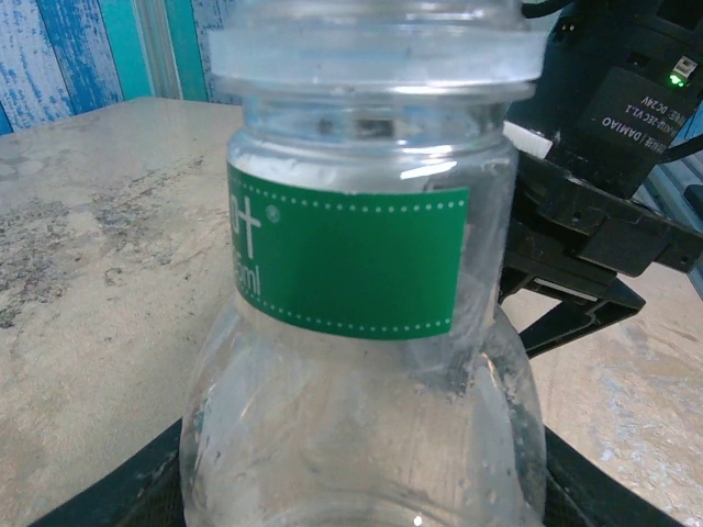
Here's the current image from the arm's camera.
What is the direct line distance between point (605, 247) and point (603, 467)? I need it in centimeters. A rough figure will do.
About 9 cm
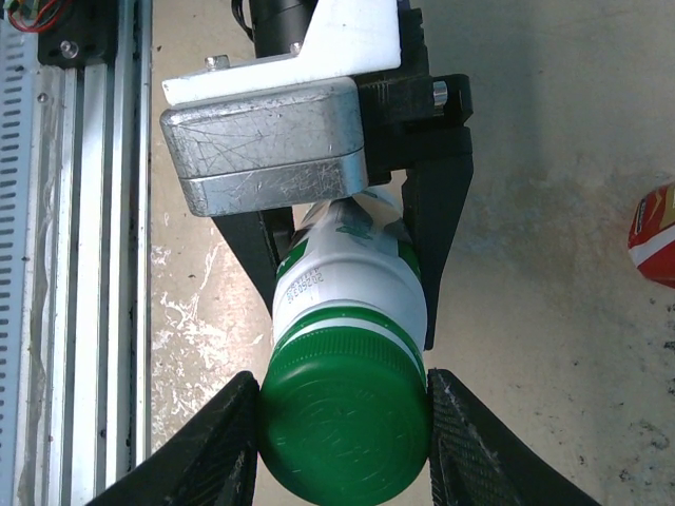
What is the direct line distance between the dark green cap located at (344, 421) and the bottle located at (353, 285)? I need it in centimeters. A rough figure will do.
About 4 cm
